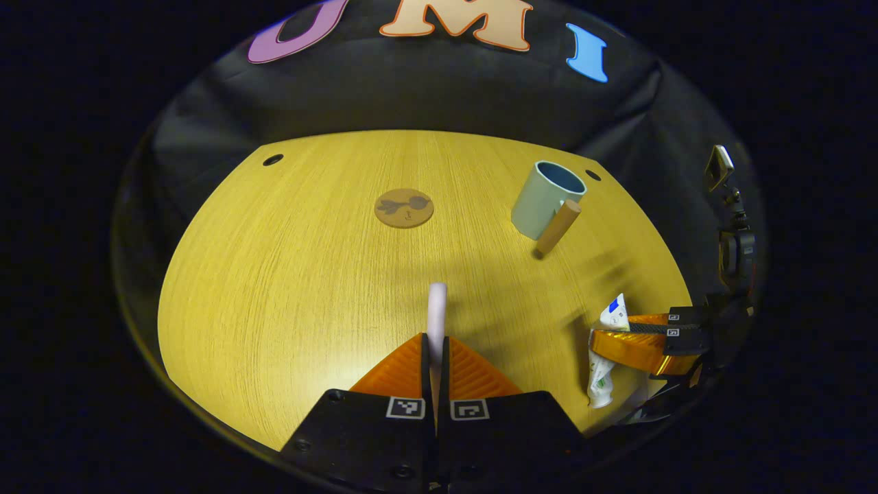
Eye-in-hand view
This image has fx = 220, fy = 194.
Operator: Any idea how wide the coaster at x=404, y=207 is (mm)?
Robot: around 72 millimetres
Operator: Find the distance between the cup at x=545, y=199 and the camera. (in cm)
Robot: around 21.5 centimetres
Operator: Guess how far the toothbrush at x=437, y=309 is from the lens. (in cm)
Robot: around 13.4 centimetres
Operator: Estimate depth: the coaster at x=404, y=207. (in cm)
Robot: around 25.9 centimetres
